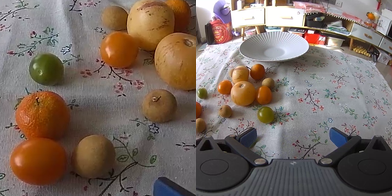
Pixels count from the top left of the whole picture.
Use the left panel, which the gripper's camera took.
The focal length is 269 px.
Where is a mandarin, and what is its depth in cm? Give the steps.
Position in the image: (43, 115)
Opposite edges: (15, 113), (70, 117)
Size in pixels = √((70 - 15)² + (117 - 113)²) = 55 px
True size ≈ 3.8 cm
Depth = focal length × true size / size in pixels = 269 × 3.8 / 55 = 18.6 cm
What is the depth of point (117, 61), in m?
0.21
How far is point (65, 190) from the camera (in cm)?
17.0
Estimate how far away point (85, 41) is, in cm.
24.7
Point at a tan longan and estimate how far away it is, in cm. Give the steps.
Position in the image: (93, 157)
Opposite edges: (94, 134), (94, 178)
Size in pixels = 178 - 134 = 44 px
True size ≈ 2.8 cm
Depth = focal length × true size / size in pixels = 269 × 2.8 / 44 = 17.1 cm
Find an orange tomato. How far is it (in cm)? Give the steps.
Position in the image: (37, 161)
Opposite edges: (9, 161), (67, 161)
Size in pixels = 67 - 9 = 58 px
True size ≈ 3.6 cm
Depth = focal length × true size / size in pixels = 269 × 3.6 / 58 = 16.7 cm
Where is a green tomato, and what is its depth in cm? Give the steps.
Position in the image: (46, 68)
Opposite edges: (28, 69), (64, 69)
Size in pixels = 64 - 28 = 36 px
True size ≈ 2.8 cm
Depth = focal length × true size / size in pixels = 269 × 2.8 / 36 = 20.9 cm
